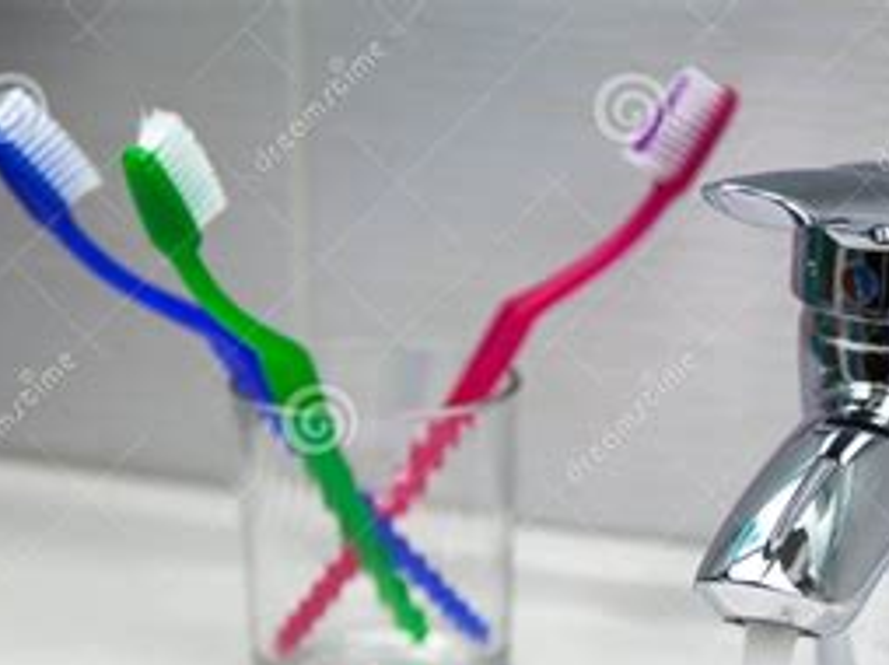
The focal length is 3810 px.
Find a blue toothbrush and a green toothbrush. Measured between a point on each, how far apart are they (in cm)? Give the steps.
Blue toothbrush: at (54, 201), depth ≈ 91.4 cm
Green toothbrush: at (285, 365), depth ≈ 93.6 cm
Offset in the image plane ≈ 6.5 cm
Depth offset = 93.6 − 91.4 = 2.2 cm
Distance = √(offset in the image plane² + depth offset²) = √(6.5² + 2.2²) = 6.9 cm
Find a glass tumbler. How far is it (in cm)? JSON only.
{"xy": [414, 537], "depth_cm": 97.2}
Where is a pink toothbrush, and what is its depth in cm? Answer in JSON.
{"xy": [530, 306], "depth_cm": 94.4}
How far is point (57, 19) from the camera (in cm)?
102.2
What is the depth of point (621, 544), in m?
1.030
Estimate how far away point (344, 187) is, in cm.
101.8
